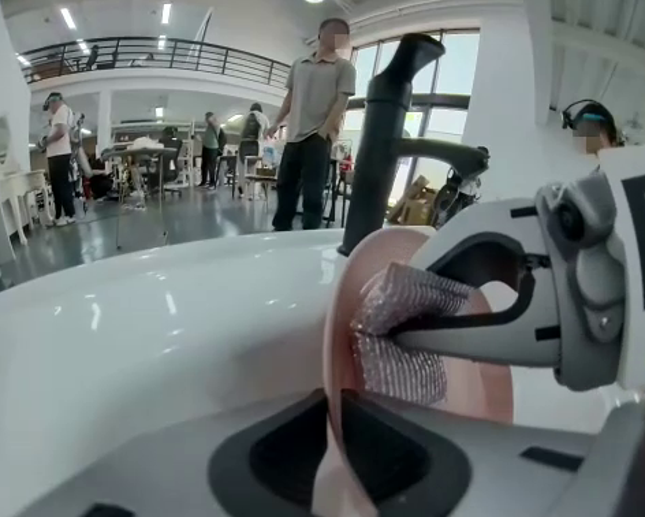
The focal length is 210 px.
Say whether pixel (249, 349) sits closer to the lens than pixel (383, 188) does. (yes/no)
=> yes
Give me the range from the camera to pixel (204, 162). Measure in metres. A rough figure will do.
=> I'd say 4.27m.
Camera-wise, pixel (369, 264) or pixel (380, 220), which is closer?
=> Pixel (369, 264) is closer.
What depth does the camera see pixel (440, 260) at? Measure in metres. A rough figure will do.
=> The camera is 0.12m from pixel (440, 260).
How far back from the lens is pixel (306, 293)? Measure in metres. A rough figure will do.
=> The camera is 0.15m from pixel (306, 293).
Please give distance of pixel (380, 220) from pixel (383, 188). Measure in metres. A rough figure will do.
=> They're about 0.03m apart.
